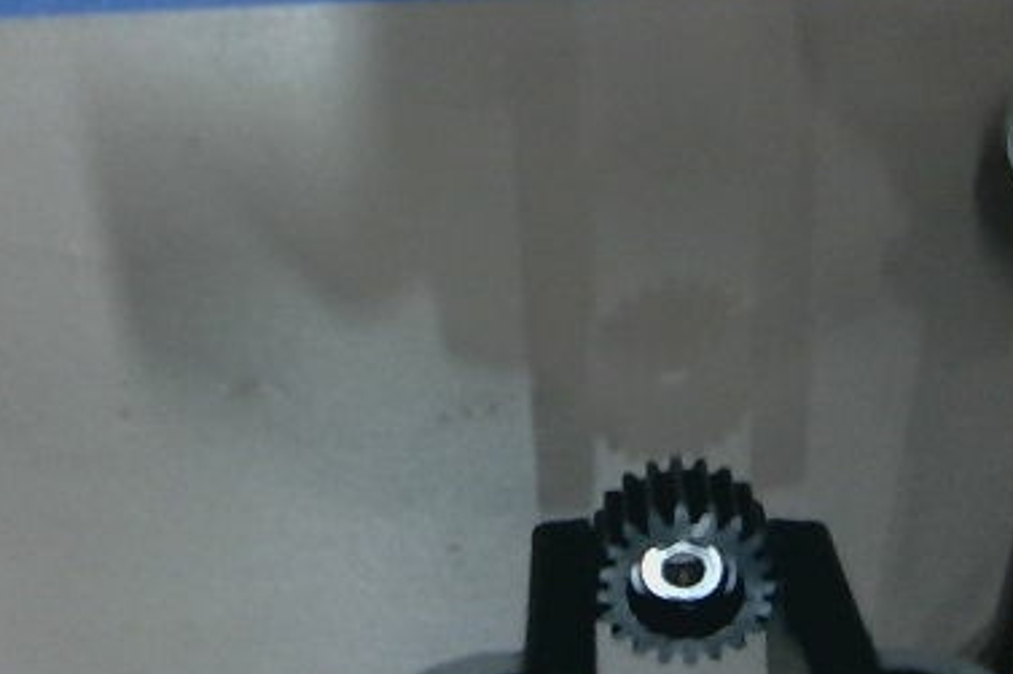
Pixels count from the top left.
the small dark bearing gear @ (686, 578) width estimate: 19 millimeters
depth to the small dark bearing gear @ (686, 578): 145 millimeters
